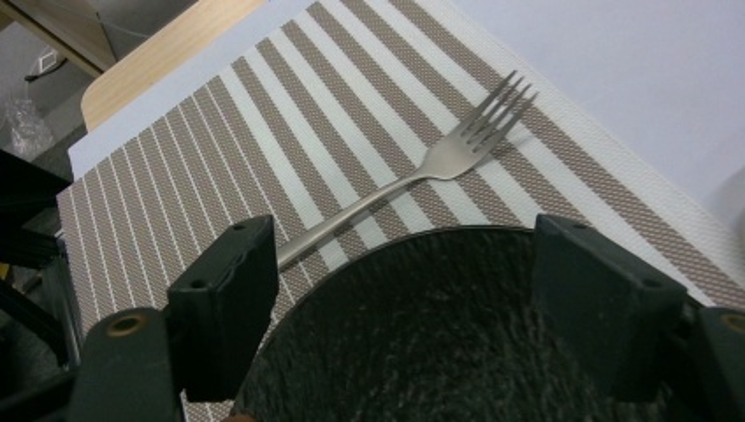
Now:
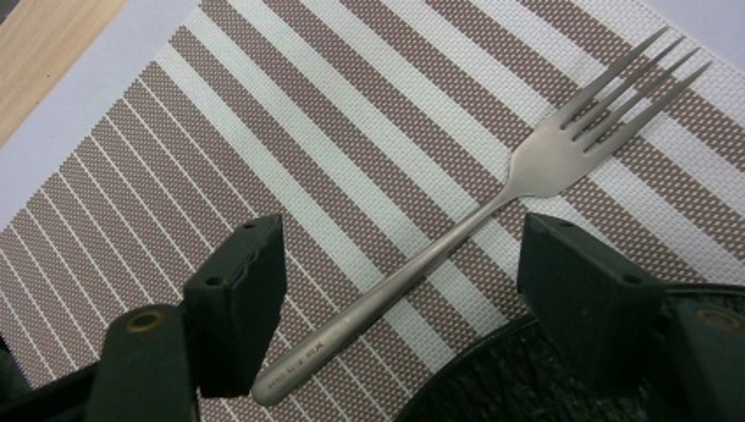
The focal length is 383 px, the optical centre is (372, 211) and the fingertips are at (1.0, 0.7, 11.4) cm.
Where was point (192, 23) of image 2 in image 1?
[248, 55]
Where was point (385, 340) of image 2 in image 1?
[316, 266]
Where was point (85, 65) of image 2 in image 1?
[175, 74]
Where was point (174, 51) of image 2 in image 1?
[232, 71]
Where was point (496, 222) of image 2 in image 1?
[408, 194]
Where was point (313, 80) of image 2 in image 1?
[314, 96]
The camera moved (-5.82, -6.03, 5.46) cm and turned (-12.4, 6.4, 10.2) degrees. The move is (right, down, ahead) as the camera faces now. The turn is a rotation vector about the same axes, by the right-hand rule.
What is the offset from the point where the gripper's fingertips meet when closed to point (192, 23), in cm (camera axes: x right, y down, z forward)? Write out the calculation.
In image 1: (248, 55)
Lens distortion: small
Without the rotation = (248, 55) rotated by (12.4, -6.4, -10.2) degrees = (141, -30)
Shift in y = -30 − 23 = -53 px
Pixels from centre = -30 − 211 = -241 px
Depth = (focal length × move down − pixels from centre × move ahead) / shift = (383 × (-6.03) − (-241) × 5.46) / (-53) = (-2309.49 − (-1315.86)) / (-53) = -993.63 / (-53) = 18.7 cm
Right of the camera ≈ -8.9 cm
Down from the camera ≈ -9.3 cm
Offset = (right, down, depth) − fingertips = (-8.9, -9.3, 18.7) − (1.0, 0.7, 11.4) = (-9.9, -10.0, 7.3) cm
Between the fingers? no
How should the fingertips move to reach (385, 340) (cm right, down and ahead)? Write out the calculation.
In image 1: (316, 266)
Lens distortion: small
Without the rotation = (316, 266) rotated by (12.4, -6.4, -10.2) degrees = (276, 196)
Shift in y = 196 − 340 = -144 px
Pixels from centre = 196 − 211 = -15 px
Depth = (focal length × move down − pixels from centre × move ahead) / shift = (383 × (-6.03) − (-15) × 5.46) / (-144) = (-2309.49 − (-81.9)) / (-144) = -2227.59 / (-144) = 15.5 cm
Right of the camera = (x − centre x) × depth / focal length = (385 − 372) × 15.5 / 383 = 0.5 cm
Down from the camera = (y − centre y) × depth / focal length = (340 − 211) × 15.5 / 383 = 5.2 cm
Offset = (right, down, depth) − fingertips = (0.5, 5.2, 15.5) − (1.0, 0.7, 11.4) = (-0.5, 4.5, 4.1) cm
Between the fingers? no
